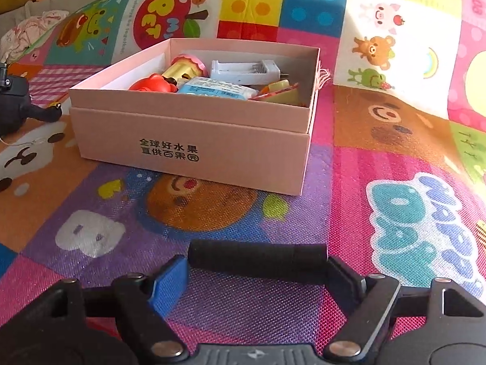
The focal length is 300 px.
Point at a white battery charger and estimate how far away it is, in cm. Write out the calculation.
Pixel: (248, 72)
Edge pixels: (209, 73), (280, 72)
Apparent span = √((280 - 209)² + (73 - 72)²) = 71 px
Actual span ≈ 7.6 cm
Distance from the camera = focal length × actual span / apparent span = 300 × 7.6 / 71 = 32.1 cm
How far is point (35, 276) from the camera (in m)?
0.148
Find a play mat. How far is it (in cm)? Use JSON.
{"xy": [393, 126], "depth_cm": 31.1}
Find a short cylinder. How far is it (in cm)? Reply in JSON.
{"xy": [258, 258], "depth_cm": 13.6}
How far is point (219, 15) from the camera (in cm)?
43.9
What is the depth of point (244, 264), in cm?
14.0
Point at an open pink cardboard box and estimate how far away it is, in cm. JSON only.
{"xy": [188, 147], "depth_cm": 21.0}
